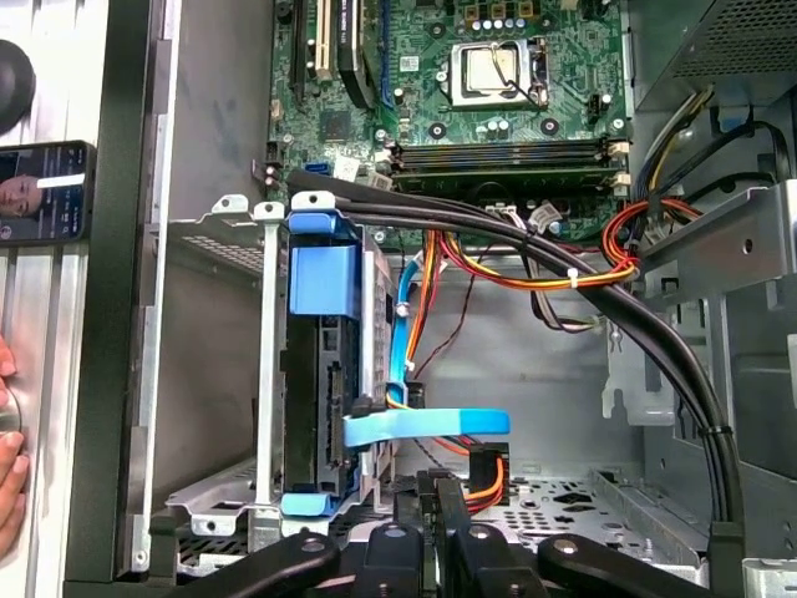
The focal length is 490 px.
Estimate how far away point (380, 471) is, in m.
0.23
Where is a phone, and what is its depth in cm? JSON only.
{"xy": [45, 177], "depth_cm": 37.0}
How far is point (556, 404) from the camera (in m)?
0.32
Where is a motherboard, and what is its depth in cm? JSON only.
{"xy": [488, 105], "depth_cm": 32.8}
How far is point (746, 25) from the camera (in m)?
0.25
